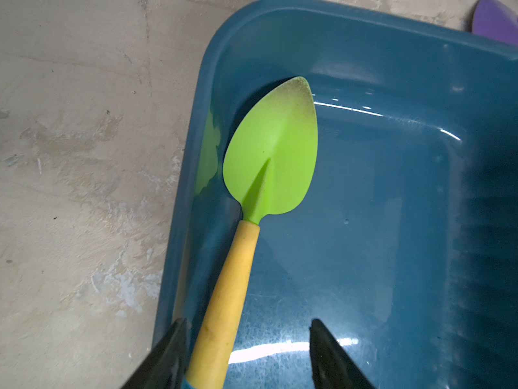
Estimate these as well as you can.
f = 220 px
Q1. Which side of centre would the storage box seen at (455, 134) appear on in a copy of this photo wrongly mirrored left-to-right once, right or left?
A1. left

Q2. In a left-right mirrored copy of this photo, which side shows the storage box seen at (455, 134), left or right?
A2. left

